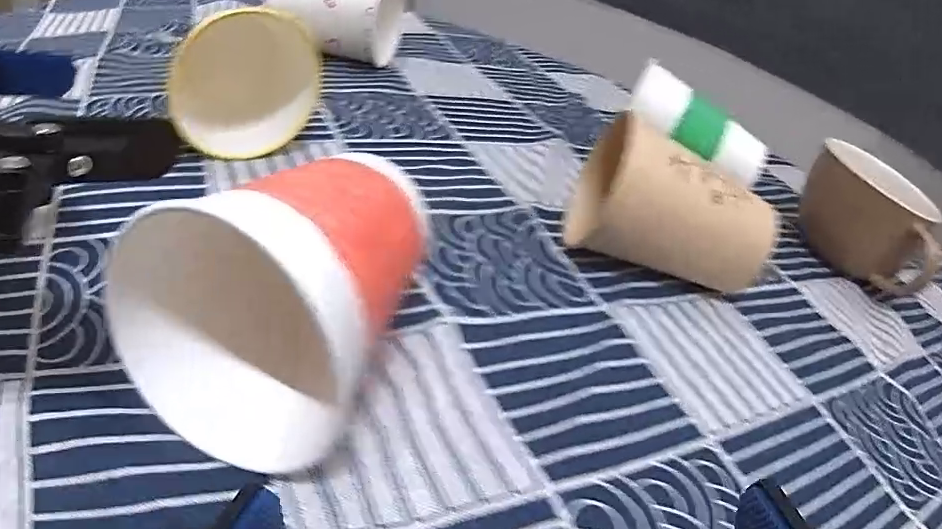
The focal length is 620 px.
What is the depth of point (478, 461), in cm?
18.2
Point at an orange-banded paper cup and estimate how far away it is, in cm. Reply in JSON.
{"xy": [222, 363], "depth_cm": 16.3}
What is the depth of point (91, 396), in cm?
15.5
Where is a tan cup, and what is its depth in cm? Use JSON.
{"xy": [650, 205], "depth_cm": 25.0}
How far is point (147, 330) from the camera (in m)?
0.152
